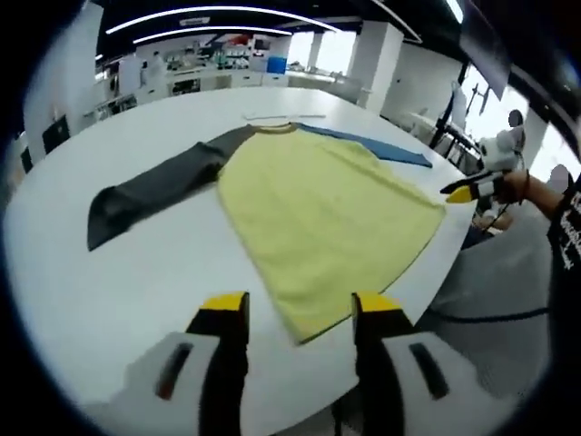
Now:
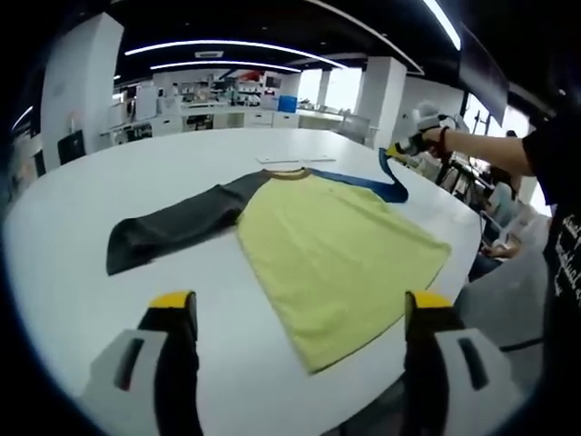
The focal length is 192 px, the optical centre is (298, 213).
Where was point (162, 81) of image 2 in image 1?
[146, 53]
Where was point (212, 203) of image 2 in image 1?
[193, 161]
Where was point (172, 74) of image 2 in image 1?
[155, 45]
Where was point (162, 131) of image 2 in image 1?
[146, 100]
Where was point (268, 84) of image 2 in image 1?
[257, 47]
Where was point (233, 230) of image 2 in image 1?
[213, 186]
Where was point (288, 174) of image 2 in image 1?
[274, 129]
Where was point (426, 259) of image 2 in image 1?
[421, 219]
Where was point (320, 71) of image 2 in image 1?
[311, 34]
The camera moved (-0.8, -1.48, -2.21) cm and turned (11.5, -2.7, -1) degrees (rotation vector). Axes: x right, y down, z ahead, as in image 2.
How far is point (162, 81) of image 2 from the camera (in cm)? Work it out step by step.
Same point in image 1: (146, 53)
Lens distortion: too large to triangulate
Estimated depth ≈ 395.0 cm
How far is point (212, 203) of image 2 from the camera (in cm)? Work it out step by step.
Same point in image 1: (193, 161)
Lens distortion: too large to triangulate
Estimated depth ≈ 33.4 cm
